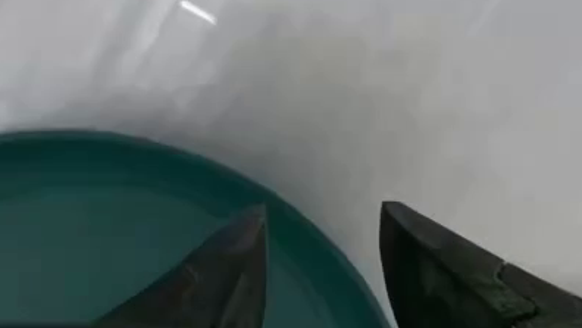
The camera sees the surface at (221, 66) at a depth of 15.4 cm.
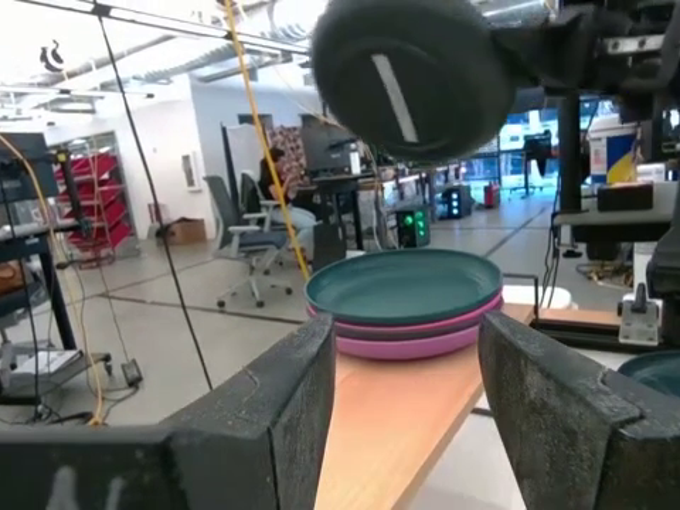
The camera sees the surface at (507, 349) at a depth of 8.5 cm.
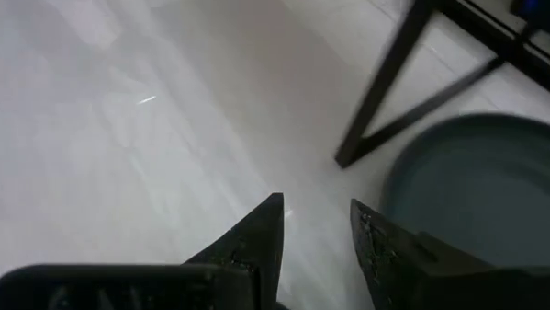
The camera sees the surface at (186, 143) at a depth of 20.0 cm.
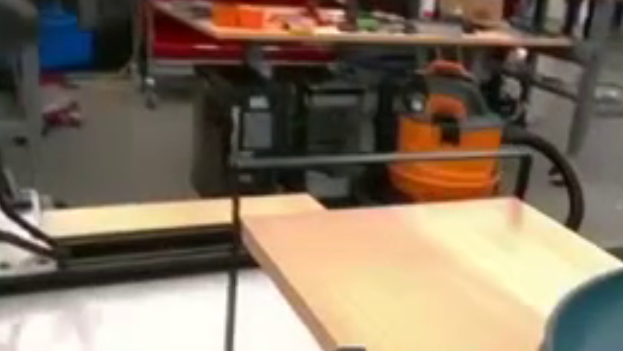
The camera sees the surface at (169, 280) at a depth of 67.4 cm.
